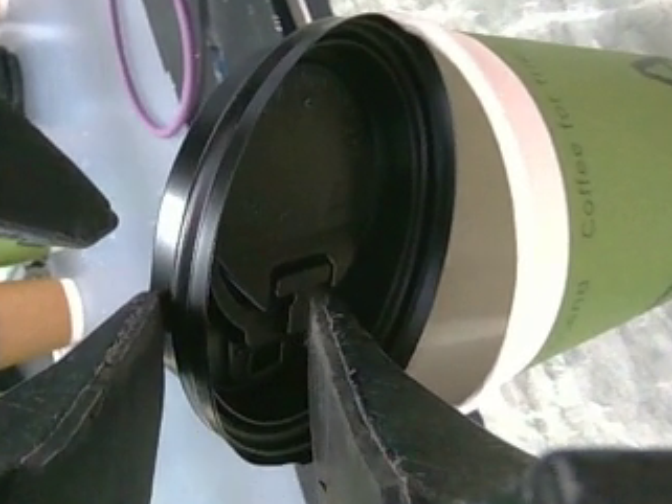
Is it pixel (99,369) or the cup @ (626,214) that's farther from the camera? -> the cup @ (626,214)
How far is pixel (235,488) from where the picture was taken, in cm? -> 52.1 centimetres
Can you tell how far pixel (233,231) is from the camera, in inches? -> 5.8 inches
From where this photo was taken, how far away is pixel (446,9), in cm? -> 30.9 centimetres
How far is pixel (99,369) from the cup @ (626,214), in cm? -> 11.0 centimetres
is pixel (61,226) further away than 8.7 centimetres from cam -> yes
